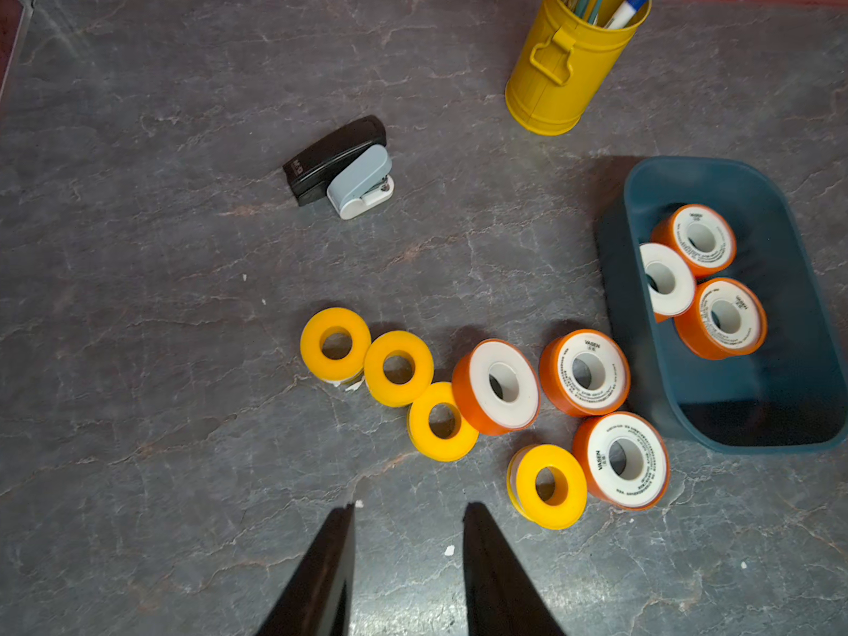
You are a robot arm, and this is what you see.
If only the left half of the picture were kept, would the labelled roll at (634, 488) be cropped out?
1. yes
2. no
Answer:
1
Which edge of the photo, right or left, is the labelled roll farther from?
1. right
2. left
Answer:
2
